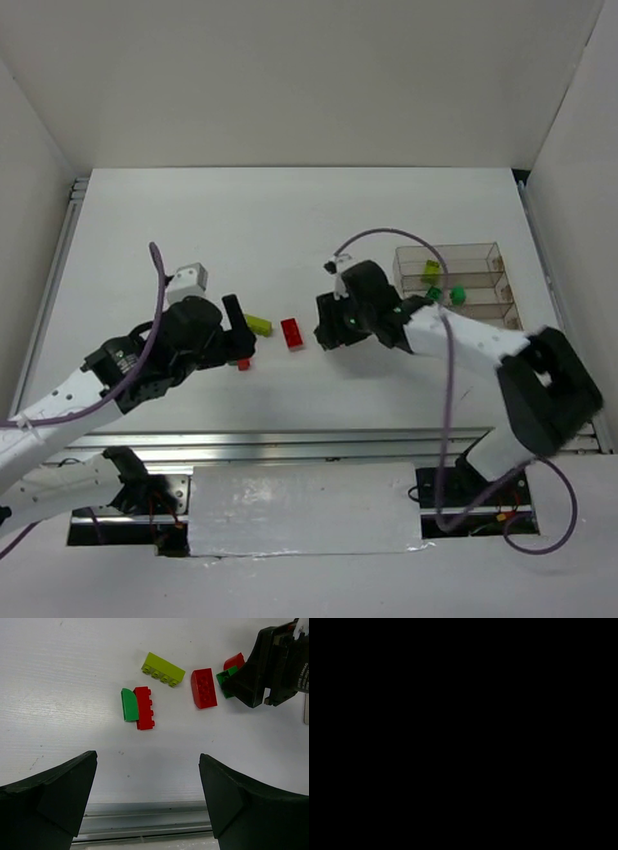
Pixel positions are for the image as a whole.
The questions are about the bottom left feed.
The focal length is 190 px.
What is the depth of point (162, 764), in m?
0.323
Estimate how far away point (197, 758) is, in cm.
33.8
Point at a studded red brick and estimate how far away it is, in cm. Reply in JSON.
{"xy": [145, 708], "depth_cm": 28.0}
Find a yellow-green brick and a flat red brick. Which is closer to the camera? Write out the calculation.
Yellow-green brick: at (163, 669), depth ~ 28.4 cm
Flat red brick: at (203, 688), depth ~ 31.9 cm
Depths: 28.4 < 31.9
Answer: yellow-green brick
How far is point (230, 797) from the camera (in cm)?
8.8
